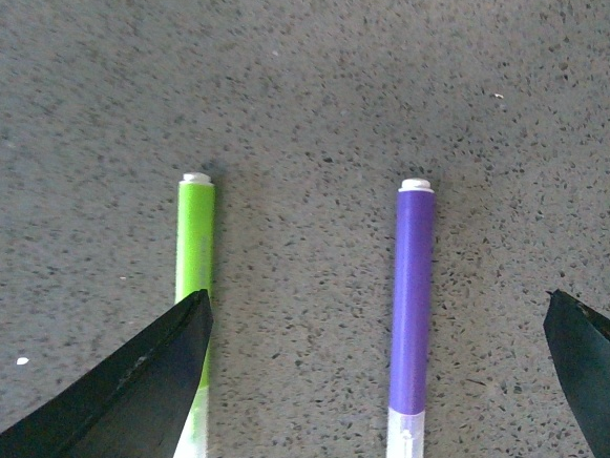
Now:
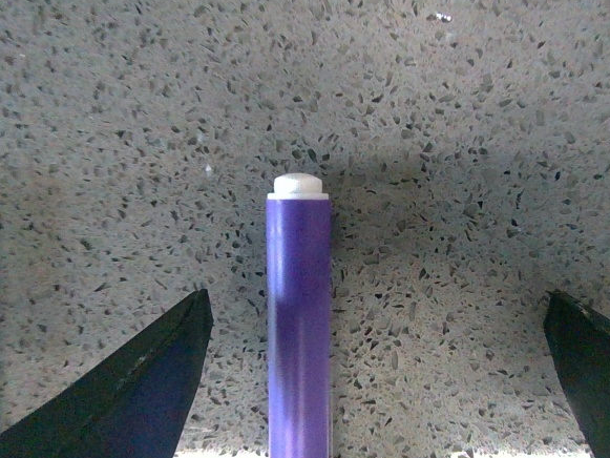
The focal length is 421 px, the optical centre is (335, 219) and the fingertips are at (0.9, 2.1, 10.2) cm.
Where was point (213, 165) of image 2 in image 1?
[363, 174]
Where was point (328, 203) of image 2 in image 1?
[433, 195]
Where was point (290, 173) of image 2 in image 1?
[410, 178]
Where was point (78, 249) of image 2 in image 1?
[276, 220]
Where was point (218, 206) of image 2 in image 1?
[364, 197]
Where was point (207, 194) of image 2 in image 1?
[357, 190]
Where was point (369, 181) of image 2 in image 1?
[454, 185]
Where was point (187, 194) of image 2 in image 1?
[346, 190]
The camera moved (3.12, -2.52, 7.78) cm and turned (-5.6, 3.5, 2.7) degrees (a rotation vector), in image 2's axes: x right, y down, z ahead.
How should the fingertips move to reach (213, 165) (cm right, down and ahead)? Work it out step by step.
Match in image 1: (363, 174)
Lens distortion: small
Corrected for the turn = (363, 174) rotated by (5.6, -3.5, -2.7) degrees = (334, 131)
Shift in x = 334 − 213 = 121 px
Pixels from centre = 334 − 335 = -1 px
Depth = (focal length × move right − pixels from centre × move ahead) ÷ shift = (421 × 3.12 − (-1) × 7.78) ÷ 121 = (1313.52 − (-7.78)) ÷ 121 = 1321.3 ÷ 121 = 10.9 cm
Right of the camera = (x − centre x) × depth ÷ focal length = (213 − 335) × 10.9 ÷ 421 = -3.2 cm
Down from the camera = (y − centre y) × depth ÷ focal length = (165 − 219) × 10.9 ÷ 421 = -1.4 cm
Offset = (right, down, depth) − fingertips = (-3.2, -1.4, 10.9) − (0.9, 2.1, 10.2) = (-4.1, -3.5, 0.7) cm
Would the fingertips close on that exact spot? no
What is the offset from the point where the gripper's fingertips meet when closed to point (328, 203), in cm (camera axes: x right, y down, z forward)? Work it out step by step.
Match in image 1: (433, 195)
Lens distortion: small
Corrected for the turn = (433, 195) rotated by (5.6, -3.5, -2.7) degrees = (405, 150)
Shift in x = 405 − 328 = 77 px
Pixels from centre = 405 − 335 = 70 px
Depth = (focal length × move right − pixels from centre × move ahead) ÷ shift = (421 × 3.12 − 70 × 7.78) ÷ 77 = (1313.52 − 544.6) ÷ 77 = 768.92 ÷ 77 = 10.0 cm
Right of the camera = (x − centre x) × depth ÷ focal length = (328 − 335) × 10.0 ÷ 421 = -0.2 cm
Down from the camera = (y − centre y) × depth ÷ focal length = (203 − 219) × 10.0 ÷ 421 = -0.4 cm
Offset = (right, down, depth) − fingertips = (-0.2, -0.4, 10.0) − (0.9, 2.1, 10.2) = (-1.1, -2.5, -0.2) cm
Would the fingertips close on that exact spot? no
